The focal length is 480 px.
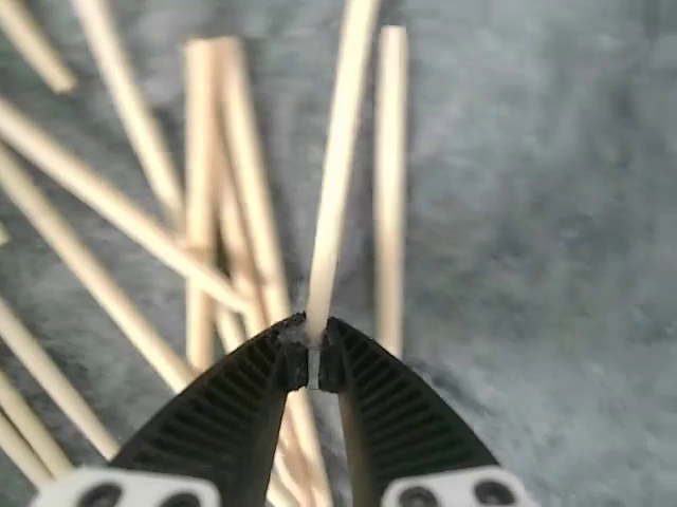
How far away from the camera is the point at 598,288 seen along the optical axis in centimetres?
13.0

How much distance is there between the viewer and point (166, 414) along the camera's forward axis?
90mm

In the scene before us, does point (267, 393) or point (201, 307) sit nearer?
point (267, 393)

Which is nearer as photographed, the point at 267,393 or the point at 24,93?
the point at 267,393

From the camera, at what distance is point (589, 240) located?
12.7 cm

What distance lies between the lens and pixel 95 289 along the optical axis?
0.430 feet

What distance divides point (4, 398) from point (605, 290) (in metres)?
0.174

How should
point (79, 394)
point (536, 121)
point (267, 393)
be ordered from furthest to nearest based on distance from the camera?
point (79, 394)
point (536, 121)
point (267, 393)

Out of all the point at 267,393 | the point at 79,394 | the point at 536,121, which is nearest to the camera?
the point at 267,393

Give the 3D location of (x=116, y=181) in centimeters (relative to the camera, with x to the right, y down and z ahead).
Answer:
(-6.1, -1.9, 12.6)

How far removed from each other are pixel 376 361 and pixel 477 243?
4.4 cm

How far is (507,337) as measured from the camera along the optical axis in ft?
0.442

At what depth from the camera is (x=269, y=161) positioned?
0.124 meters

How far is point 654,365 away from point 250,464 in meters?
0.117

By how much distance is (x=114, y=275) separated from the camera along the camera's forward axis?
133 mm

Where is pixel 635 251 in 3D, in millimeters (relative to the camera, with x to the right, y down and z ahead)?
(76, -1, 127)

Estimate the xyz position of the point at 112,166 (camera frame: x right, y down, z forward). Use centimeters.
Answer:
(-6.2, -2.3, 12.5)

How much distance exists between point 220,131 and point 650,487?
0.542ft

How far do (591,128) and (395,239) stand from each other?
56mm

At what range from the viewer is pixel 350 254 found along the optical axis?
12.9 cm

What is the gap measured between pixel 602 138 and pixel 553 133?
12mm

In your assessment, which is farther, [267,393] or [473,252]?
[473,252]

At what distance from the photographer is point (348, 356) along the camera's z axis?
112 mm
